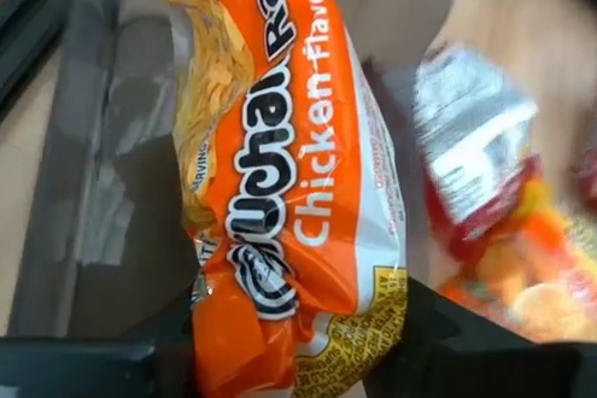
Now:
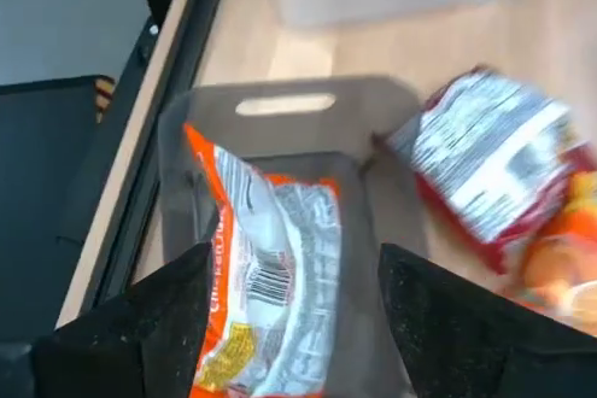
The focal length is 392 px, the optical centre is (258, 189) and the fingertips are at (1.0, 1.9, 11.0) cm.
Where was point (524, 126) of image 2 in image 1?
[504, 112]
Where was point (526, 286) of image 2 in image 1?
[478, 280]
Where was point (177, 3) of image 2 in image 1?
out of view
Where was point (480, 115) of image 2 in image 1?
[467, 88]
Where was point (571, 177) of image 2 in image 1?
[523, 183]
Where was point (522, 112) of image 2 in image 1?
[504, 99]
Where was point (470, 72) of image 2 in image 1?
[462, 44]
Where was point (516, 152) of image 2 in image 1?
[495, 136]
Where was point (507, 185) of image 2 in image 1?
[482, 167]
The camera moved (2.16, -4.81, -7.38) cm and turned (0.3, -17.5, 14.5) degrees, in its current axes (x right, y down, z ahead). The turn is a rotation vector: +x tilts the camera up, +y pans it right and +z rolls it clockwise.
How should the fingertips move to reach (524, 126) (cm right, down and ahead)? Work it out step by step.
In image 1: (504, 112)
Lens distortion: small
Without the rotation = (504, 112) rotated by (-0.3, 17.5, -14.5) degrees = (677, -2)
Parallax in x = 677 - 524 = 153 px
Pixels from centre = 677 - 258 = 419 px
Depth = (focal length * move right - pixels from centre * move ahead) / parallax = (392 * 2.16 - 419 * (-7.38)) / 153 = (846.72 - (-3092.22)) / 153 = 3938.94 / 153 = 25.7 cm
Right of the camera ≈ 17.6 cm
Down from the camera ≈ -4.3 cm
From the fingertips = (right, down, depth) - fingertips = (17.6, -4.3, 25.7) - (1.0, 1.9, 11.0) = (16.6, -6.2, 14.7) cm
If I closed now, would that point be between the fingertips? no
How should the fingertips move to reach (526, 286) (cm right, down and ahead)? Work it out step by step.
In image 1: (478, 280)
Lens distortion: small
Without the rotation = (478, 280) rotated by (-0.3, 17.5, -14.5) degrees = (698, 216)
Parallax in x = 698 - 526 = 172 px
Pixels from centre = 698 - 258 = 440 px
Depth = (focal length * move right - pixels from centre * move ahead) / parallax = (392 * 2.16 - 440 * (-7.38)) / 172 = (846.72 - (-3247.2)) / 172 = 4093.92 / 172 = 23.8 cm
Right of the camera ≈ 16.5 cm
Down from the camera ≈ 6.0 cm
From the fingertips = (right, down, depth) - fingertips = (16.5, 6.0, 23.8) - (1.0, 1.9, 11.0) = (15.5, 4.1, 12.8) cm
If I closed now, would that point be between the fingertips? no
